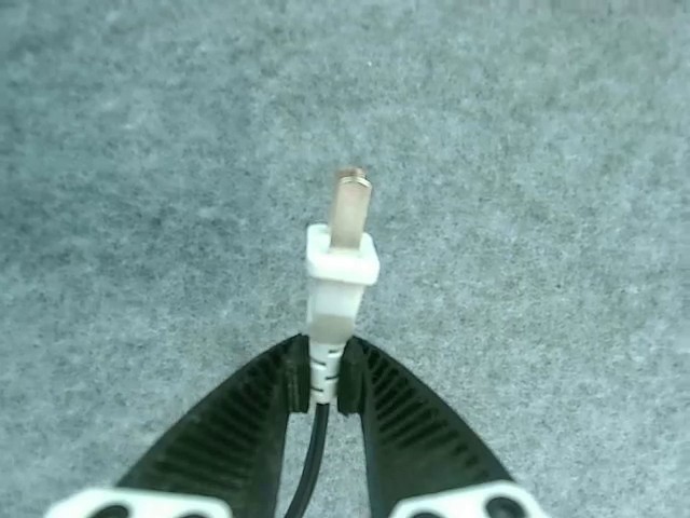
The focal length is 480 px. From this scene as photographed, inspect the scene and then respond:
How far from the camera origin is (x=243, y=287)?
0.543 feet

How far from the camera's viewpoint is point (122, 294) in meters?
0.161

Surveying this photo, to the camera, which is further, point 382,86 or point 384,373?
point 382,86

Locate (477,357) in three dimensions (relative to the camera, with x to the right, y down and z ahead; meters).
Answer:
(0.044, 0.036, 0.180)

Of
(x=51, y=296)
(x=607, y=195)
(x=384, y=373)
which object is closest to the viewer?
(x=384, y=373)

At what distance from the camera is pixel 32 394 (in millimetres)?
162

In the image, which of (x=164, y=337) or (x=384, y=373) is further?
(x=164, y=337)

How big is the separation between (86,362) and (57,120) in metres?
0.079

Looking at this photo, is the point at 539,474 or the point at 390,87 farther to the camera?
the point at 539,474

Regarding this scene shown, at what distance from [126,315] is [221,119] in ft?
0.237

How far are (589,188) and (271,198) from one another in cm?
11.5

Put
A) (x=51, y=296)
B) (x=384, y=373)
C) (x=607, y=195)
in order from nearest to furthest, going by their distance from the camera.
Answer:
(x=384, y=373) < (x=51, y=296) < (x=607, y=195)

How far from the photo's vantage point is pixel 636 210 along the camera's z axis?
0.597 feet

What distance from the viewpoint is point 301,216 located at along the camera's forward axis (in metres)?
0.164

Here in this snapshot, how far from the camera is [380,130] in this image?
167 millimetres

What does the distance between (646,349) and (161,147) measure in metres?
0.191

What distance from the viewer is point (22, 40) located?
150mm

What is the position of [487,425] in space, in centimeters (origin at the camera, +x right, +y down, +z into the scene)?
(4.9, 6.3, 18.4)

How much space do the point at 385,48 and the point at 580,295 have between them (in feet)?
0.373

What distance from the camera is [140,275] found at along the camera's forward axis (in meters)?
0.161

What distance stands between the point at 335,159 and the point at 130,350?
0.310 feet

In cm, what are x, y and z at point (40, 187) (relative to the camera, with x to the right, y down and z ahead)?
(-10.0, -2.3, 15.4)

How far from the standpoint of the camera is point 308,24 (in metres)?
0.161
